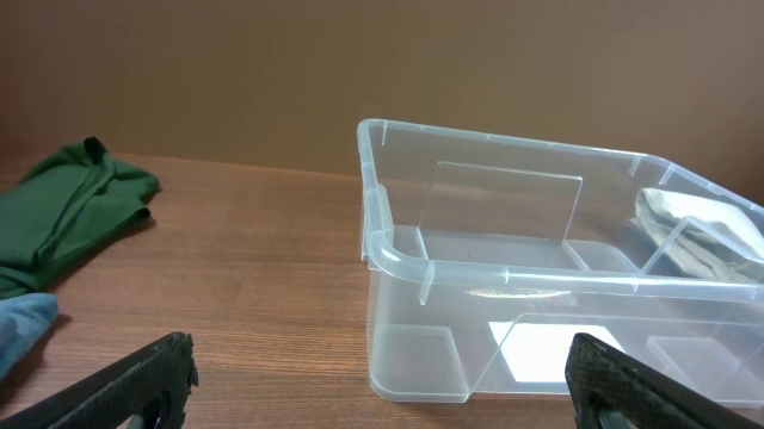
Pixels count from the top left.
Operator: So how far away from us is the dark garment located at <75, 204> in this picture?
a: 37.1 centimetres b: 23.7 centimetres
Robot: a
Operator: Left or right of the gripper: the dark garment located at <75, 204>?
a: right b: left
Robot: b
